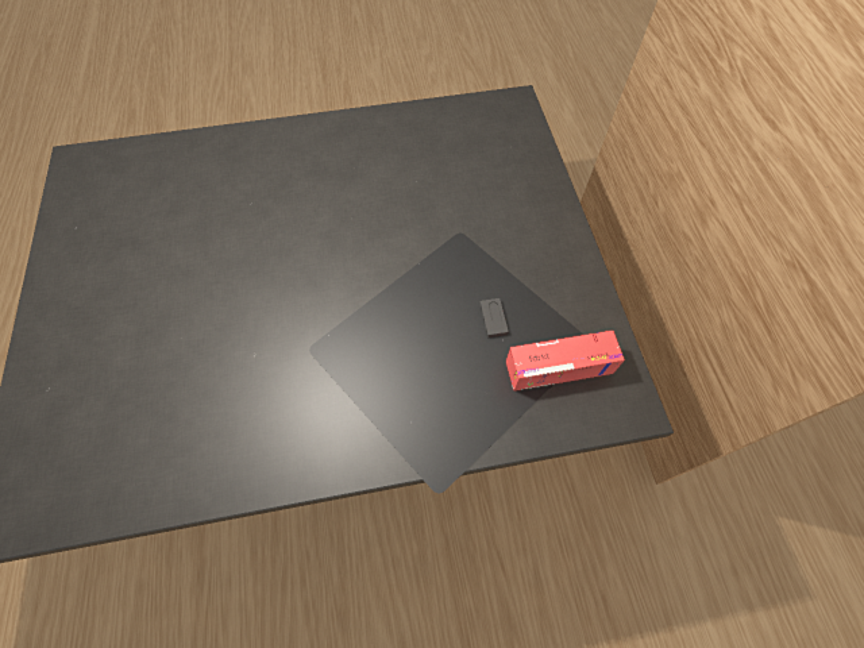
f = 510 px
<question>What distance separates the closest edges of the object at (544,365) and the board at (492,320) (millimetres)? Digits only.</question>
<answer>51</answer>
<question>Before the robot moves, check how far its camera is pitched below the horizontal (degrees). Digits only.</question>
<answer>63</answer>
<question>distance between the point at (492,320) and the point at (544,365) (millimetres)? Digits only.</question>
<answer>144</answer>
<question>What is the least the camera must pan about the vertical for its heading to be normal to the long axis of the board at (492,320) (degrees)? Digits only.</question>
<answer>81</answer>
